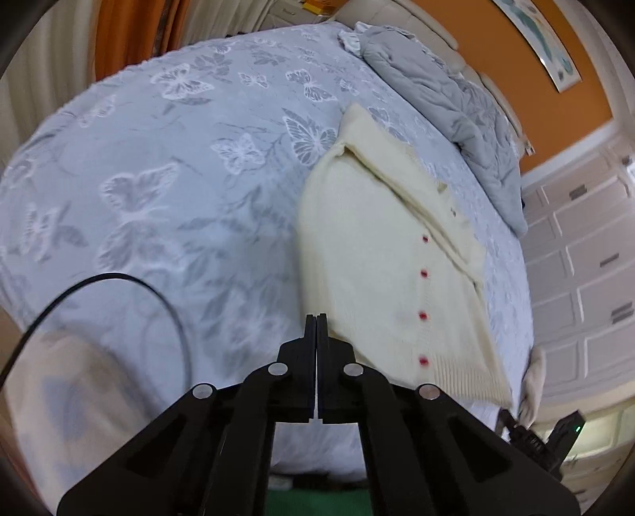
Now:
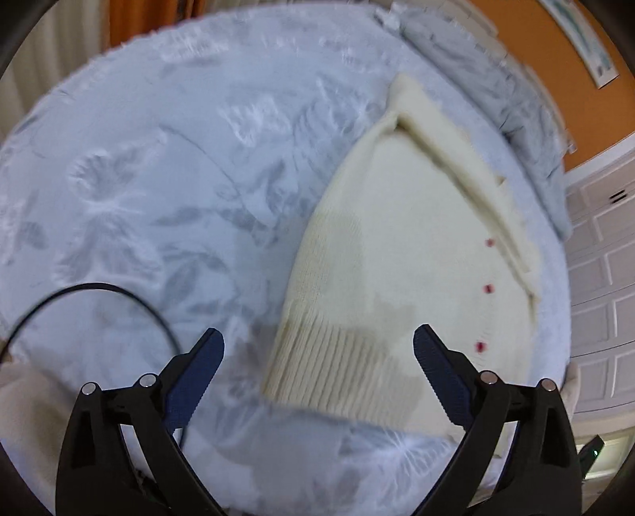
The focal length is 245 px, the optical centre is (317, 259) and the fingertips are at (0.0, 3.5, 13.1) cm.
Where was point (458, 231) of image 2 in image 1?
[395, 231]
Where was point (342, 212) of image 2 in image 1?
[302, 222]
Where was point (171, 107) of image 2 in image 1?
[176, 141]
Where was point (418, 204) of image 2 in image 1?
[359, 213]
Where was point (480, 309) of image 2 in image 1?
[419, 290]
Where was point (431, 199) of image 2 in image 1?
[371, 208]
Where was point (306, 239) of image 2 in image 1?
[278, 242]
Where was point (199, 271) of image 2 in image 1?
[209, 259]
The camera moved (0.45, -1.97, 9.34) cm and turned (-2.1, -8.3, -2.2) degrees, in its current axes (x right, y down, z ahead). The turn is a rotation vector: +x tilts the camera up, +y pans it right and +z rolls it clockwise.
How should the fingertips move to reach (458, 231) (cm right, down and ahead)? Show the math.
In image 1: (395, 231)
Lens distortion: too large to triangulate
Depth by eye ~ 27.4 cm
Right of the camera ~ 18.2 cm
Down from the camera ~ -3.6 cm
From the fingertips = (right, down, depth) - fingertips = (18.2, -3.6, 27.4) - (0.0, 3.5, 13.1) = (18.2, -7.1, 14.3) cm
Between the fingers? no
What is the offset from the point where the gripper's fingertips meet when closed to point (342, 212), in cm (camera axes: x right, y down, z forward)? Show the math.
In image 1: (302, 222)
Lens distortion: small
Corrected for the turn = (302, 222) rotated by (2.1, 8.3, 2.2) degrees = (339, 213)
Disparity in x = 339 - 342 = -3 px, too small to triangulate
Depth by eye ~ 18.7 cm
Right of the camera = (x - centre x) * depth / focal length = (342 - 317) * 18.7 / 245 = 1.9 cm
Down from the camera = (y - centre y) * depth / focal length = (212 - 259) * 18.7 / 245 = -3.6 cm
From the fingertips = (right, down, depth) - fingertips = (1.9, -3.6, 18.7) - (0.0, 3.5, 13.1) = (1.9, -7.1, 5.6) cm
Between the fingers? no
